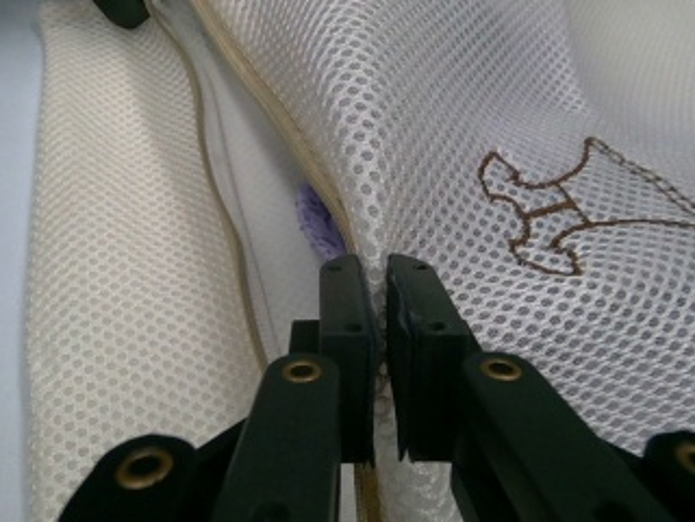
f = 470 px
- Could you work out the distance between the surface at column 635, row 423 and the surface at column 441, row 340? Use inches. Use a full sentence.
- The distance separating the surface at column 635, row 423 and the surface at column 441, row 340 is roughly 3.7 inches.
- Could you work out the distance between the surface at column 53, row 377 and the surface at column 159, row 242? Use inches. Use a full sentence.
- The distance separating the surface at column 53, row 377 and the surface at column 159, row 242 is roughly 2.3 inches.
- Could you work out the distance between the surface at column 498, row 368 and the surface at column 452, row 377? Use inches. Use a full sentence.
- The distance separating the surface at column 498, row 368 and the surface at column 452, row 377 is roughly 0.3 inches.
- Distance from camera to the surface at column 53, row 377 minus distance to the surface at column 498, row 368: what is it? Use inches. Use a full sentence.
- The extra depth of the surface at column 53, row 377 over the surface at column 498, row 368 is 3.0 inches.
- Please report the distance between the lens and the surface at column 159, row 242. Use inches. Use a full sentence.
- The z-distance from the camera to the surface at column 159, row 242 is 7.0 inches.
- How far back from the lens is the surface at column 441, row 340? Use inches. Use a full sentence.
- The camera sees the surface at column 441, row 340 at a depth of 3.0 inches.
- How far away from the viewer does the surface at column 635, row 423 sit? Use inches. Use a full sentence.
- The surface at column 635, row 423 appears at a camera distance of 5.3 inches.
- More than 6 inches between the camera and the surface at column 428, row 301? Reply YES or NO.
- NO
